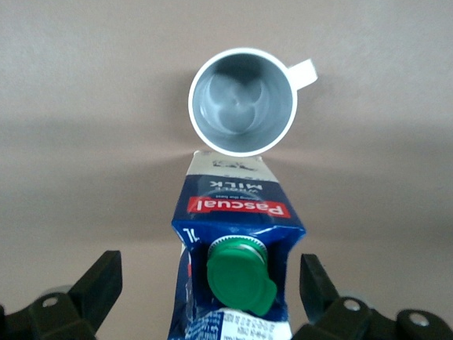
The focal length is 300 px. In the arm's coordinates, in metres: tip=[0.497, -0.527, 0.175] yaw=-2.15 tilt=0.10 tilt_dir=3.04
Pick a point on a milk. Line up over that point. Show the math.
Milk: pixel (236, 258)
Going straight down, the gripper lands at: (211, 270)
Gap right in the picture ≈ 0.013 m
Gap up in the picture ≈ 0.017 m
Picture right, in the arm's axes = (cos(yaw), sin(yaw)) = (cos(-2.15), sin(-2.15)) = (-0.547, -0.837)
Picture up, in the arm's axes = (-sin(yaw), cos(yaw)) = (0.837, -0.547)
Move = gap right × picture right + gap up × picture up = 0.013 × (-0.547, -0.837) + 0.017 × (0.837, -0.547) = (0.007, -0.020) m
New position = tip + move = (0.497, -0.527) + (0.007, -0.020) = (0.504, -0.547) m
Distance to move = √(0.007² + (-0.020)²) = 0.021 m
Lined up already (within 0.02 m)? 0.021 ≥ 0.02, so no
